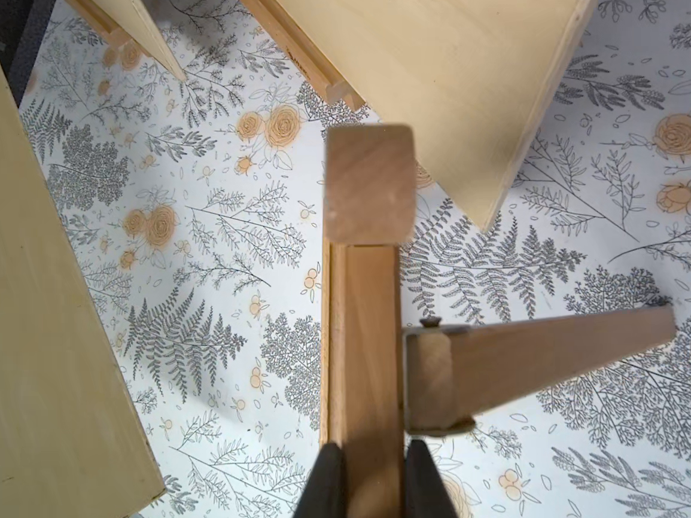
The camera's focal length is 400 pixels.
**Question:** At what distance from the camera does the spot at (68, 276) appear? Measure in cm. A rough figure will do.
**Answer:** 33 cm, roughly.

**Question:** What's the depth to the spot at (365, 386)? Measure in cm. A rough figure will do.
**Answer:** The spot at (365, 386) sits about 9 cm away.

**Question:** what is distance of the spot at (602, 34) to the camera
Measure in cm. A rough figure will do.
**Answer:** The camera is 27 cm from the spot at (602, 34).

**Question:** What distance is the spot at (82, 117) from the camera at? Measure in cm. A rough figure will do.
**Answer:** Roughly 53 cm.

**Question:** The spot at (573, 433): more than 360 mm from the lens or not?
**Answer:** No.

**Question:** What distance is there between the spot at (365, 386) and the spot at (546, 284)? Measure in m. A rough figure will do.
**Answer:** roughly 0.23 m

